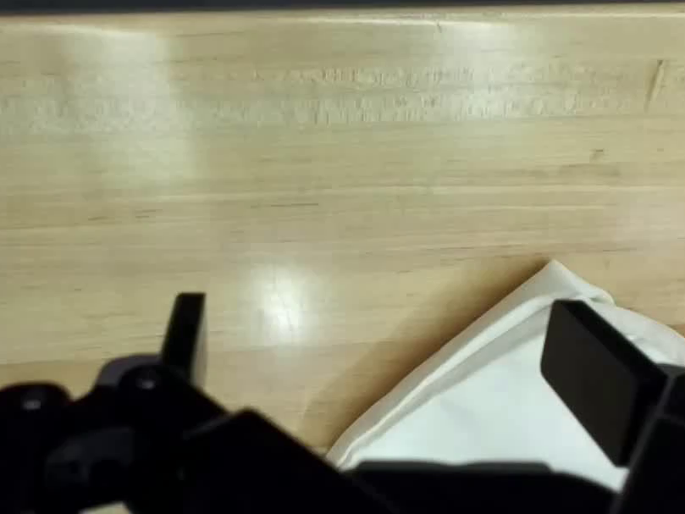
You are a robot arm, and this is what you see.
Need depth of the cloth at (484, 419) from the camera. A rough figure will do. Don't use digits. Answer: thirty-five centimetres
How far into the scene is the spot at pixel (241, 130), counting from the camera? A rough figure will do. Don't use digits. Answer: thirty centimetres
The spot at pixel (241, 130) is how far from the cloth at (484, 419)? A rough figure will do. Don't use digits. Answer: twenty centimetres
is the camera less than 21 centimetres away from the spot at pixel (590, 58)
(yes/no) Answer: no
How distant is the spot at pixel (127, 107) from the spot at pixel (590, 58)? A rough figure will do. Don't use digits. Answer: twenty-three centimetres
